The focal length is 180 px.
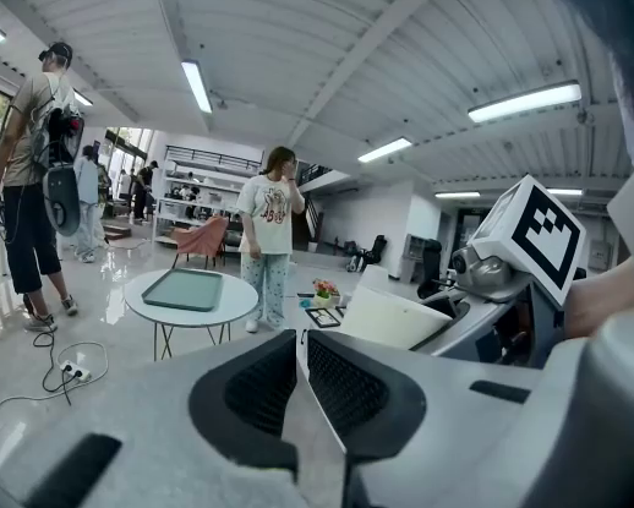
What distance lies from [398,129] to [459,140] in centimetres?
103.0

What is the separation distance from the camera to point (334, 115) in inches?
101.64

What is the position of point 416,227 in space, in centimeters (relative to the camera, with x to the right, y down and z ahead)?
(274.8, -71.3, 475.9)

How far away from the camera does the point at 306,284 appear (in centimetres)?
311.3

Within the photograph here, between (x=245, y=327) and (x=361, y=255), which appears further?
(x=361, y=255)

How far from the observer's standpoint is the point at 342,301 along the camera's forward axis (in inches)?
51.49

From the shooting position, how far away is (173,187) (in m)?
3.126

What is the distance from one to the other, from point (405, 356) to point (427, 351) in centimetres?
3.3

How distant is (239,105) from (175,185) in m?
2.121

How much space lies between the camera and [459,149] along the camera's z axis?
8.473ft

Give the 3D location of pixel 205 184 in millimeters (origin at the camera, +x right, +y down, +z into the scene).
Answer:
(-2195, -1359, 3119)

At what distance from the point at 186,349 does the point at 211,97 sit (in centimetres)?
348.2

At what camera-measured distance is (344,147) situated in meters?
3.670

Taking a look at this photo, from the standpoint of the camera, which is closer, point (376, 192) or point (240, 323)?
point (240, 323)

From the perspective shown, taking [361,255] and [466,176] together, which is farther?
[361,255]

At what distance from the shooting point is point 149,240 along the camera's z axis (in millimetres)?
3192

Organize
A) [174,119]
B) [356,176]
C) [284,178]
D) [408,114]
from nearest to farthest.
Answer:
[284,178] < [408,114] < [174,119] < [356,176]

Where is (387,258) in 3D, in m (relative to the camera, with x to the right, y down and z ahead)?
(1.982, 0.150, 5.083)

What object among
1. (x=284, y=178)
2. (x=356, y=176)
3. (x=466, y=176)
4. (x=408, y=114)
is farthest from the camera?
(x=356, y=176)

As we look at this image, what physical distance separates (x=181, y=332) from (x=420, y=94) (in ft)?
11.584

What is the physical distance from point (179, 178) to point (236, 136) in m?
1.596

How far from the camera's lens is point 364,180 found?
17.413ft

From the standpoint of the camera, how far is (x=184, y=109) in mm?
2438
